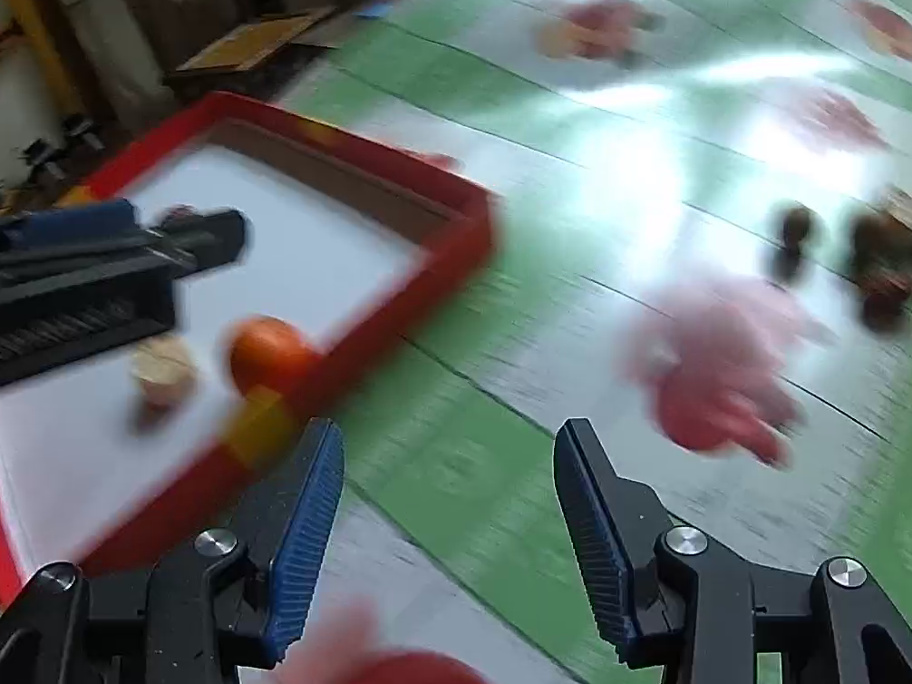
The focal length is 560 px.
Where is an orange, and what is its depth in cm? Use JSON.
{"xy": [271, 355], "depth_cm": 19.3}
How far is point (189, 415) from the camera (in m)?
0.215
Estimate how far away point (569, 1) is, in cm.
38.1
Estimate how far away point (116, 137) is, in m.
1.593
